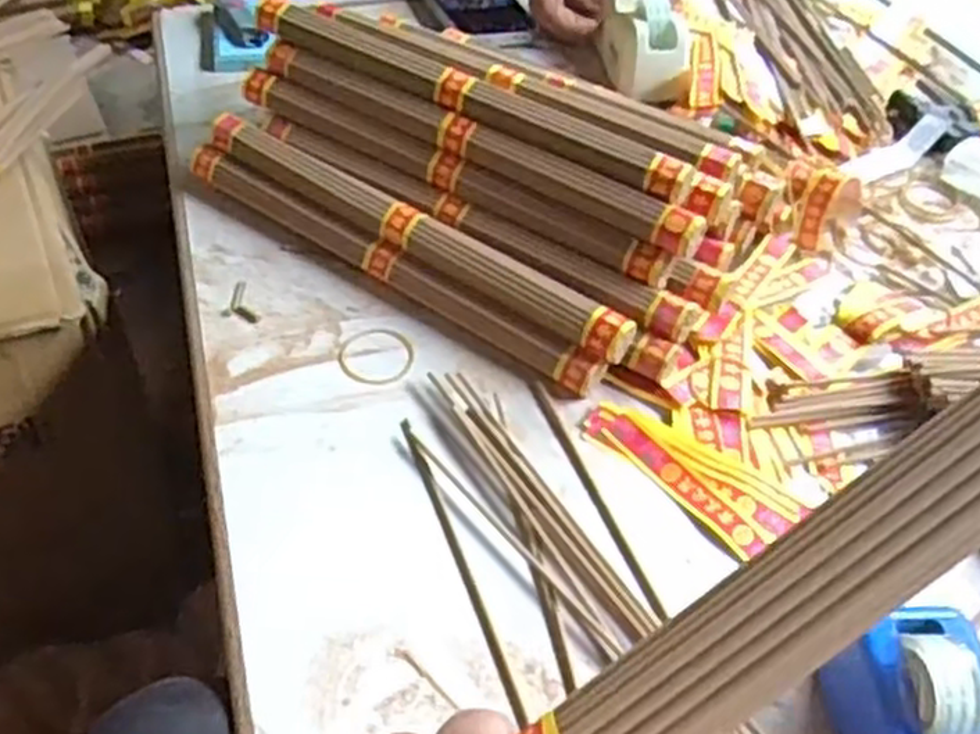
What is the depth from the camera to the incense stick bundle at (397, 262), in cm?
62.3
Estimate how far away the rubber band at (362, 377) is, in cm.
58.8
